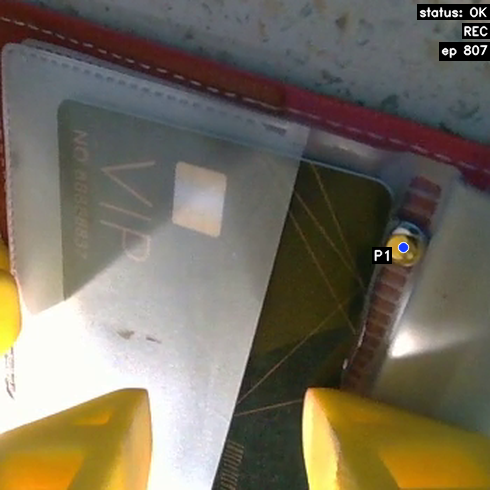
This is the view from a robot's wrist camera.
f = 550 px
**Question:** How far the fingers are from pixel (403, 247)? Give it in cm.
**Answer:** 4.3

